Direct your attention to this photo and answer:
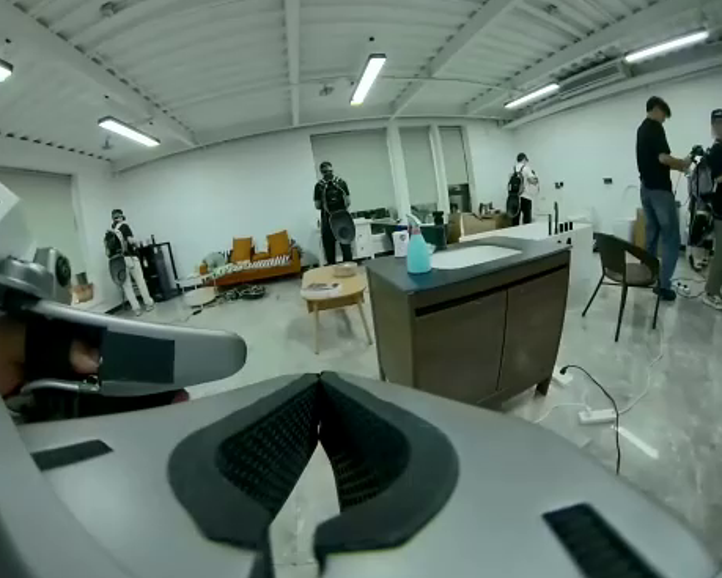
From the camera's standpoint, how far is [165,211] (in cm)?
328.8

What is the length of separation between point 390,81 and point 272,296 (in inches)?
144.80

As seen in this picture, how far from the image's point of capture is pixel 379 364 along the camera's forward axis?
1.243m

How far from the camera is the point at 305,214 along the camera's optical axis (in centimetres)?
402.3

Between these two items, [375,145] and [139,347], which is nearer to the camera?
[139,347]

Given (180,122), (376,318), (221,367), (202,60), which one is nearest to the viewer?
(221,367)

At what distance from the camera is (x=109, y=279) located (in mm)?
2743

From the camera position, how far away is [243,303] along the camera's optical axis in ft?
9.584

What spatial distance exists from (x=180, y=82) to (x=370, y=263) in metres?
3.011

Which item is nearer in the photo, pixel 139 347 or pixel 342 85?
pixel 139 347

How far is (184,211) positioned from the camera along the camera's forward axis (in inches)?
133.90

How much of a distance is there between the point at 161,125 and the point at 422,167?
15.441 ft

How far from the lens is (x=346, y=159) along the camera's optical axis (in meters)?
4.113

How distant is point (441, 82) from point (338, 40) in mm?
2120

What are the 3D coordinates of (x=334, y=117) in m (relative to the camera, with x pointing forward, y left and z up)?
(3.598, 0.399, 3.089)

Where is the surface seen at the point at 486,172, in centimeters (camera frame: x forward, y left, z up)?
(462.5, -284.3, 244.4)

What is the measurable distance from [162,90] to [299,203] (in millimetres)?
2751

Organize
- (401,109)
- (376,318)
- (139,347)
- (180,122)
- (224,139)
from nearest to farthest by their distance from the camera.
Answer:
(139,347)
(376,318)
(180,122)
(224,139)
(401,109)

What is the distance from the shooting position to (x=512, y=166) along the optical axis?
4713mm

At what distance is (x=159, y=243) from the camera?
3.347m

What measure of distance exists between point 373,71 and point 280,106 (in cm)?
176.4

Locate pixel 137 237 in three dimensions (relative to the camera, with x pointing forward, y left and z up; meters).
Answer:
(3.208, 4.182, 0.867)

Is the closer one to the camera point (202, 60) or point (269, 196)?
point (202, 60)
